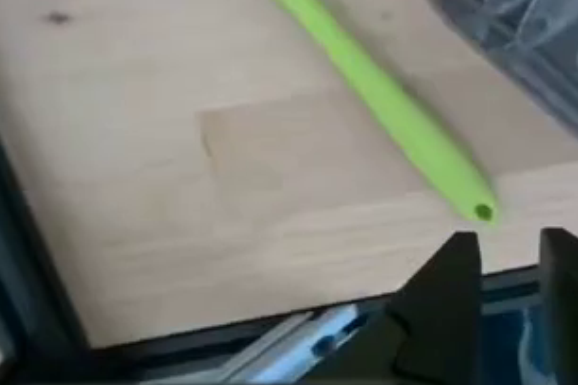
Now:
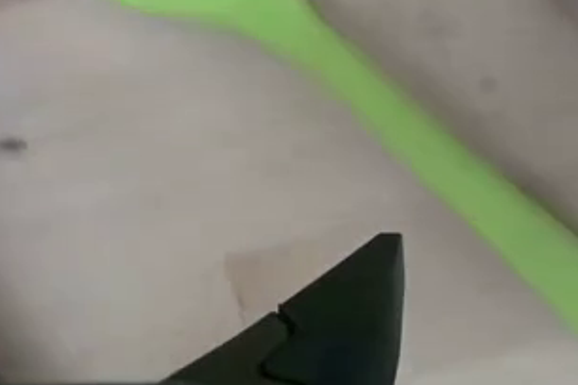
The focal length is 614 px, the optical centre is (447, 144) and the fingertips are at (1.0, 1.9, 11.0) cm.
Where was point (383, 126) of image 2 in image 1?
[315, 33]
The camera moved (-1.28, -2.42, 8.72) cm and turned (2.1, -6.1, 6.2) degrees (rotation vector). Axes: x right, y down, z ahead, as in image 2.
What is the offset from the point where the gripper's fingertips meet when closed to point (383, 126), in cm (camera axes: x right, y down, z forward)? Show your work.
Match in image 1: (315, 33)
Lens distortion: small
With the camera's turn undone = (315, 33) rotated by (-2.1, 6.1, -6.2) degrees = (373, 69)
Shift in y = 69 - 126 = -57 px
Pixels from centre = 69 - 144 = -75 px
Depth = (focal length * move down - pixels from centre * move ahead) / shift = (614 * (-2.42) - (-75) * 8.72) / (-57) = (-1485.88 - (-654)) / (-57) = -831.88 / (-57) = 14.6 cm
Right of the camera = (x - centre x) * depth / focal length = (383 - 447) * 14.6 / 614 = -1.5 cm
Down from the camera = (y - centre y) * depth / focal length = (126 - 144) * 14.6 / 614 = -0.4 cm
From the fingertips = (right, down, depth) - fingertips = (-1.5, -0.4, 14.6) - (1.0, 1.9, 11.0) = (-2.5, -2.3, 3.6) cm
Between the fingers? no
